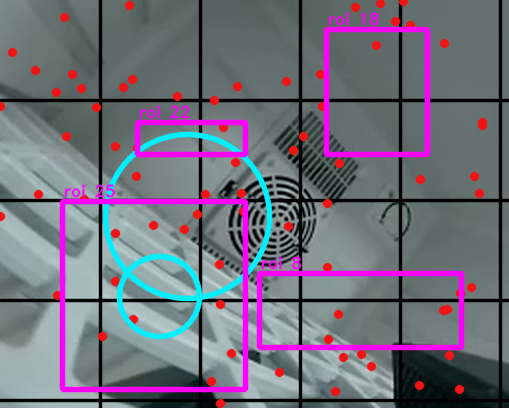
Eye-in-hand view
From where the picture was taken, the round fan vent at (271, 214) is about 250 millimeters away.
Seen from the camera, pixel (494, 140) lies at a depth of 168 millimeters.
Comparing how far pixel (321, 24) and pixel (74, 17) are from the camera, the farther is pixel (321, 24).
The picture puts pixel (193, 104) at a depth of 225 millimeters.
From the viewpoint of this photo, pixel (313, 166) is 265 millimeters away.
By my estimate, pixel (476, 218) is 258 millimeters from the camera.
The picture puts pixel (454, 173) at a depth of 235 millimeters.
